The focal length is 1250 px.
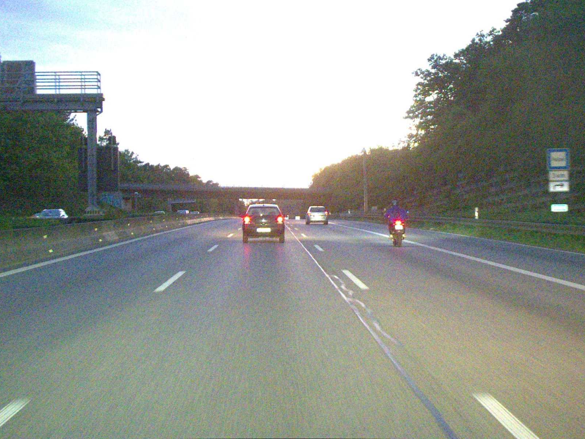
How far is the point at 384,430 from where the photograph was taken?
27.2 feet

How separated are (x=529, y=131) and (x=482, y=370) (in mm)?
65551

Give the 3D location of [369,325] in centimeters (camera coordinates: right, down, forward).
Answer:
(92, 126, 1508)

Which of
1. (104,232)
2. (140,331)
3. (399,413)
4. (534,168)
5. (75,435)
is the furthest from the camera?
(534,168)

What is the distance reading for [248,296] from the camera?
62.9 ft

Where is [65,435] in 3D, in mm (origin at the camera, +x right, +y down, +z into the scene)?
(-1458, 1376, 8040)

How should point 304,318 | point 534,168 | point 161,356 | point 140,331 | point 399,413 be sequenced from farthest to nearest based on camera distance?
point 534,168 > point 304,318 > point 140,331 > point 161,356 > point 399,413

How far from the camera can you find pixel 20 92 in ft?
182

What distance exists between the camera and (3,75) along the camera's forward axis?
184 feet

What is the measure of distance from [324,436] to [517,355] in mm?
4662

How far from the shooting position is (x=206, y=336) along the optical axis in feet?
45.2

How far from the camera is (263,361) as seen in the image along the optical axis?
1168 centimetres

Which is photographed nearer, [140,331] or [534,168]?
[140,331]

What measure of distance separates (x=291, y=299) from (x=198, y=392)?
917cm

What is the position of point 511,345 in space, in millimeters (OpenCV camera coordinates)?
(2265, 1297, 12988)

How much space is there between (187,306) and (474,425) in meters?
9.37

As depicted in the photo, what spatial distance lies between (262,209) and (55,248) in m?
12.7

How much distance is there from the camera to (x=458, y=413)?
889cm

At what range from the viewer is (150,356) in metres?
12.0

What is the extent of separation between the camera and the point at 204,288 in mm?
20907

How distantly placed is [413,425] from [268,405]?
1215 mm

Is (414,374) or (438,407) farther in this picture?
(414,374)
